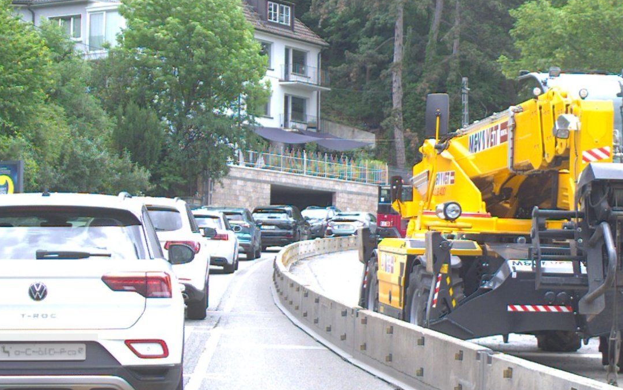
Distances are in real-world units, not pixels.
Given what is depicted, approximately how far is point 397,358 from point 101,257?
22.9ft

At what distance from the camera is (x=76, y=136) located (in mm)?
75552

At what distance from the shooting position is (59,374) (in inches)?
443

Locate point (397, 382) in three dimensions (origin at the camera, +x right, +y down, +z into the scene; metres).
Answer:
(0.76, 1.63, 17.33)

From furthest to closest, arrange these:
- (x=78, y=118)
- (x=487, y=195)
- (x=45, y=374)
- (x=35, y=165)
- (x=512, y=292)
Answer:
(x=78, y=118)
(x=35, y=165)
(x=487, y=195)
(x=512, y=292)
(x=45, y=374)

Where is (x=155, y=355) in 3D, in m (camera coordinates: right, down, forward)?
(-0.90, 0.92, 11.34)

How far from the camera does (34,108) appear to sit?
66809 millimetres

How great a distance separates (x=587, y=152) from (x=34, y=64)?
5122cm

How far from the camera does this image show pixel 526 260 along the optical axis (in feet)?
60.8

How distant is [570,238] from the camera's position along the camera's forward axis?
1679 cm

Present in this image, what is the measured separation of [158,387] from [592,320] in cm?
758

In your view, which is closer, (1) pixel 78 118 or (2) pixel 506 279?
(2) pixel 506 279

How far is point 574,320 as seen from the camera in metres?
18.2

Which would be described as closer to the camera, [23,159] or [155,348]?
[155,348]

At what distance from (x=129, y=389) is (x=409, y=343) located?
20.9 feet

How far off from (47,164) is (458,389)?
165ft

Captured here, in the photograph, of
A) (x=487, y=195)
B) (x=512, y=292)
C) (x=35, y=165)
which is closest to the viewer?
(x=512, y=292)

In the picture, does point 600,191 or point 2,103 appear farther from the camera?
point 2,103

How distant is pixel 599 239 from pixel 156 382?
246 inches

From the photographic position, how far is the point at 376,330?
63.4 ft

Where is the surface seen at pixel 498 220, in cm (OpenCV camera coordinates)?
(185, 26, 1953)

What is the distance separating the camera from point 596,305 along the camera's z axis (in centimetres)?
1629

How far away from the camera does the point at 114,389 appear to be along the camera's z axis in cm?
1122
